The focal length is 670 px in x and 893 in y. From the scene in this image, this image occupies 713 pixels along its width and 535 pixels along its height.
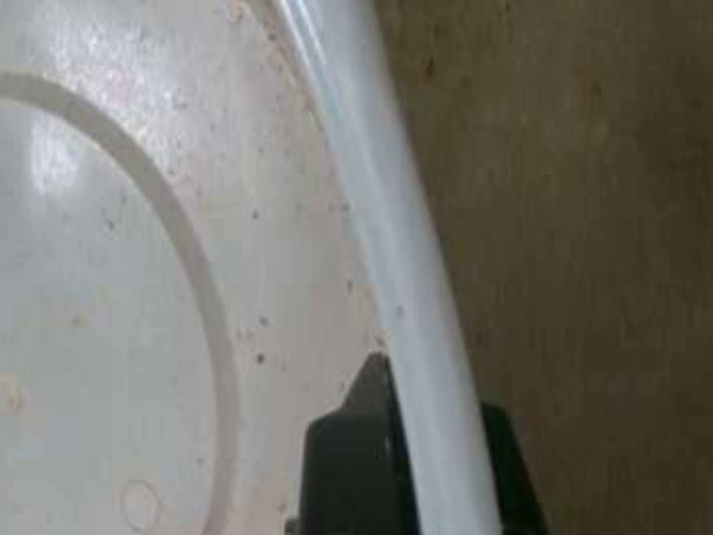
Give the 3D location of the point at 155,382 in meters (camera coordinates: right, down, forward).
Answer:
(-0.054, 0.024, 0.177)

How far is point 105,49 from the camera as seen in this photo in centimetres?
17.4

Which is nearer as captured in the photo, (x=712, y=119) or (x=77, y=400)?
(x=77, y=400)

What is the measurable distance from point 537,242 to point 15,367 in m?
0.653

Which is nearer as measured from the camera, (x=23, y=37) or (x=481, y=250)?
(x=23, y=37)

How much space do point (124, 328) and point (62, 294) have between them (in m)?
0.018

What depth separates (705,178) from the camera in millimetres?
681

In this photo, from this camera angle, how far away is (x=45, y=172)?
0.175 metres

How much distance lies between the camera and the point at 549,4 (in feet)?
2.312

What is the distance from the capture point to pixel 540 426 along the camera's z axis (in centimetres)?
80.7

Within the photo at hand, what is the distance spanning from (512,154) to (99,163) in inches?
24.72

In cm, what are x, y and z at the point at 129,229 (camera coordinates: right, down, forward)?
(-5.9, -0.7, 17.5)

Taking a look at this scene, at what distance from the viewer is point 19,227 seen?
17.8 cm

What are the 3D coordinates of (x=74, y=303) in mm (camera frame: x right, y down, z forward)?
(-75, 8, 177)

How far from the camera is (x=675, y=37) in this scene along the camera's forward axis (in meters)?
0.669

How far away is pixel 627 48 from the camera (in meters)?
0.687

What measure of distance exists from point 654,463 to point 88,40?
74.0cm

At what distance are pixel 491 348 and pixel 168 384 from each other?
66.8cm

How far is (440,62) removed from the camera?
75.7cm

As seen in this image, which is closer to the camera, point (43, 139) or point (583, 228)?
point (43, 139)

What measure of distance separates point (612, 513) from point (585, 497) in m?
0.033
